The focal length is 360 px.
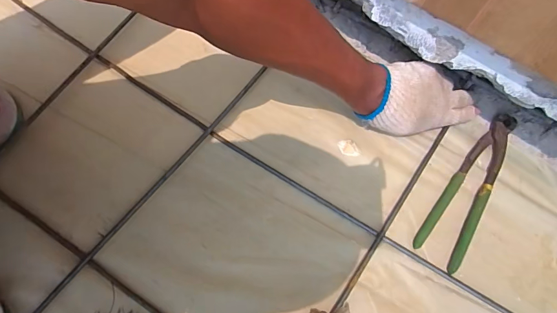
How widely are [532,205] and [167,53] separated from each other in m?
0.55

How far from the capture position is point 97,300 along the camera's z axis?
420 millimetres

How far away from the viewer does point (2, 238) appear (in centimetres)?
44.9

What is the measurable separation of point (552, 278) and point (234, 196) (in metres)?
0.41

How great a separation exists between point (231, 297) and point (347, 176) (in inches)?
8.34

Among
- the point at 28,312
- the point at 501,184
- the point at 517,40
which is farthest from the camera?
the point at 501,184

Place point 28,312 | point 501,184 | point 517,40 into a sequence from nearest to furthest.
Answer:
point 517,40 < point 28,312 < point 501,184

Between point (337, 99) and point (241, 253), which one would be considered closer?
point (241, 253)

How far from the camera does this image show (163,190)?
46.5cm

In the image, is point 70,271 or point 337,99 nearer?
point 70,271

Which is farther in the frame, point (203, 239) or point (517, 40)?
point (203, 239)

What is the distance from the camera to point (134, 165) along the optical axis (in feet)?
1.57

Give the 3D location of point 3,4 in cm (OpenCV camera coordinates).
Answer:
(-42.4, -23.5, 55.6)

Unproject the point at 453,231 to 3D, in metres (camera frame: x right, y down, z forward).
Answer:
(0.224, 0.096, 0.463)

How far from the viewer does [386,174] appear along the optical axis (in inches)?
19.02

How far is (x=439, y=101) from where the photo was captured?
0.45 meters

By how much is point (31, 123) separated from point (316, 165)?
389 mm

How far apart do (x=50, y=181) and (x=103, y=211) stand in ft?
0.28

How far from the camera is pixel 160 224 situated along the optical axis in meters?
0.45

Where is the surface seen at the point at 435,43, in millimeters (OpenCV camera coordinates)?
(179, -129, 410)

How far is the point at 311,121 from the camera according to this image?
50.4 cm

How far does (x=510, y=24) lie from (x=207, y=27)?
26.9 centimetres

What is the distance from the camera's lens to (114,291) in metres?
0.43
